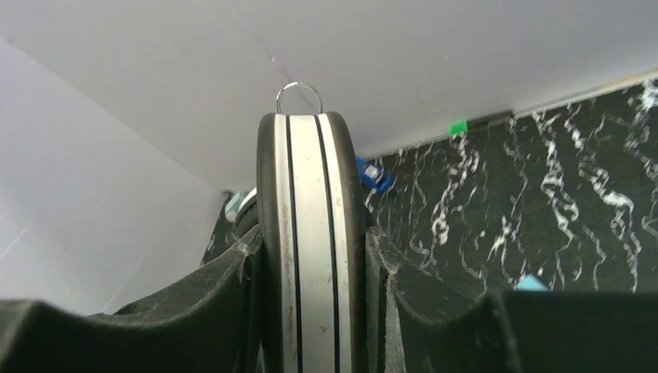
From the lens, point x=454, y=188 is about 0.612 meters away.
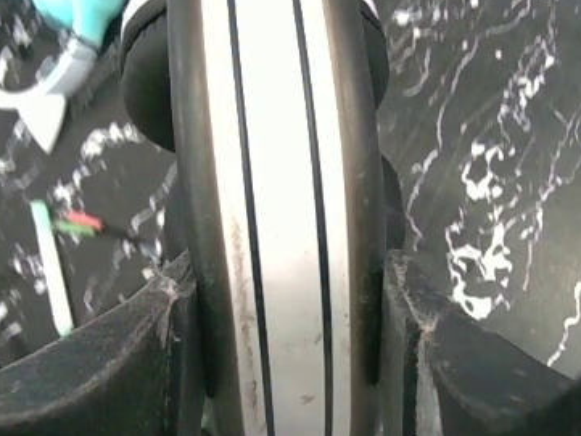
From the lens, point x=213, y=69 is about 0.128 meters away.
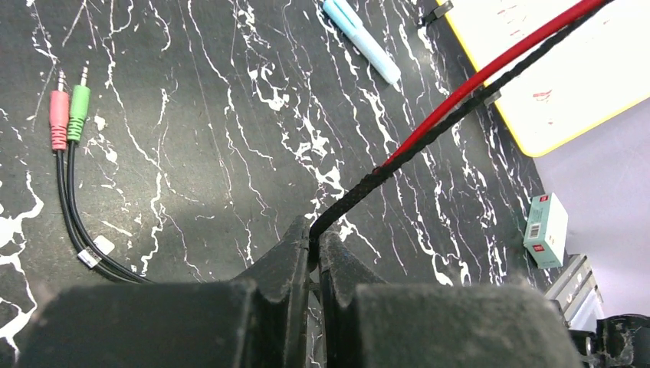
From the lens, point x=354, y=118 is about 0.343 meters away.
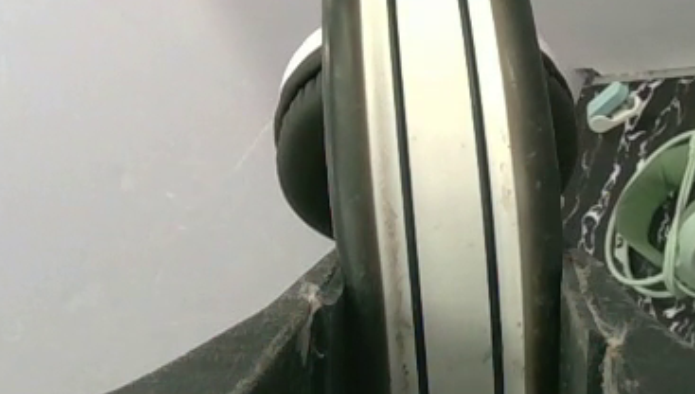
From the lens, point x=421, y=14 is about 0.131 meters away.
